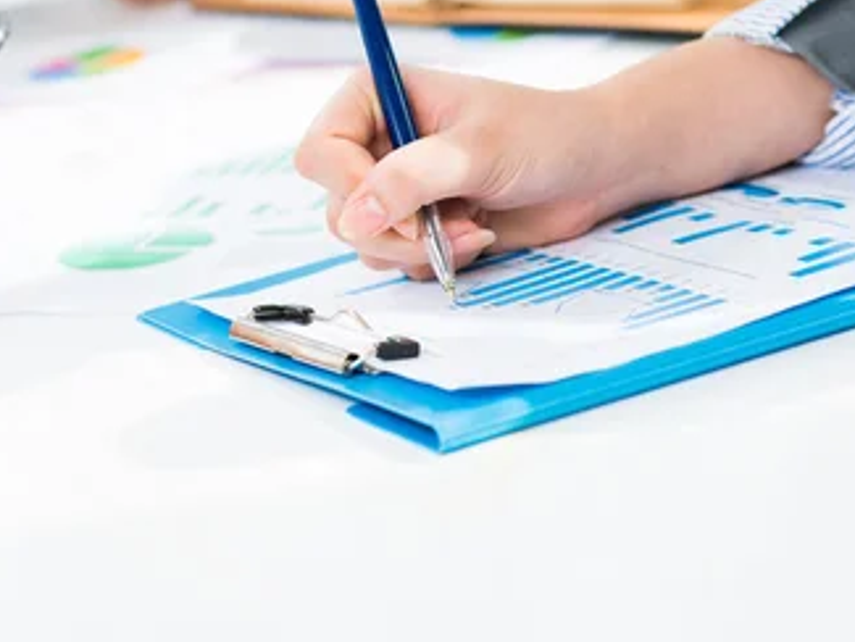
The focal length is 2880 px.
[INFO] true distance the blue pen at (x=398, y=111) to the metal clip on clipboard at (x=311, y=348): 4.7 in
